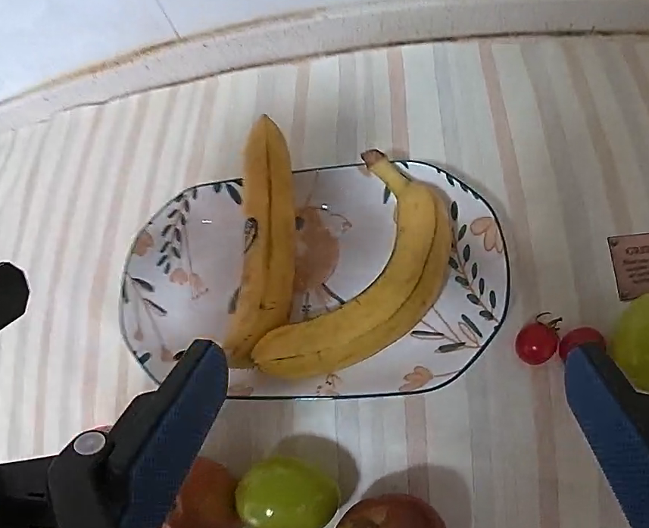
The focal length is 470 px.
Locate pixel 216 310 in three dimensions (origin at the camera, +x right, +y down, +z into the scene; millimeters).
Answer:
(-80, 34, 337)

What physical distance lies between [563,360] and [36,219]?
19.66 inches

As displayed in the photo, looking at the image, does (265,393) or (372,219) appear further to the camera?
(372,219)

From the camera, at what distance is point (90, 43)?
0.399m

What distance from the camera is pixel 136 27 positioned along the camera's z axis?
1.267ft

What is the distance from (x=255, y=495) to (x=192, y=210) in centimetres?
21.4

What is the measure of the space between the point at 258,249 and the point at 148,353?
116 millimetres

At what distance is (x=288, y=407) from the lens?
0.308m

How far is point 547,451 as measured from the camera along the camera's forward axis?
0.256 meters

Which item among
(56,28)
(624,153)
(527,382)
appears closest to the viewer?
(527,382)

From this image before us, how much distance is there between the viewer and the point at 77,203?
423mm

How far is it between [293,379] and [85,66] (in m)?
0.396

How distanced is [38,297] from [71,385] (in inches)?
3.98

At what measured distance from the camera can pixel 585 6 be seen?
0.327 m

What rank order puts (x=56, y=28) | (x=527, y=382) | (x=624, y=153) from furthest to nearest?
(x=56, y=28) > (x=624, y=153) > (x=527, y=382)

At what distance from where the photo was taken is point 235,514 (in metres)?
0.258

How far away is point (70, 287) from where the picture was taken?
1.283 ft

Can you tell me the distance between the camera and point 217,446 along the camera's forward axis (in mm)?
311

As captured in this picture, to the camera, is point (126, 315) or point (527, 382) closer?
point (527, 382)

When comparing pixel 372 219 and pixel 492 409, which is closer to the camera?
pixel 492 409

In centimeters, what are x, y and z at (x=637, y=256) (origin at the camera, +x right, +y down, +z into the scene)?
(22.1, -0.1, 28.0)

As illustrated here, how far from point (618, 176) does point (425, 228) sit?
16.8 cm

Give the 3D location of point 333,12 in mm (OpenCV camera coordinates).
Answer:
(2, -219, 369)
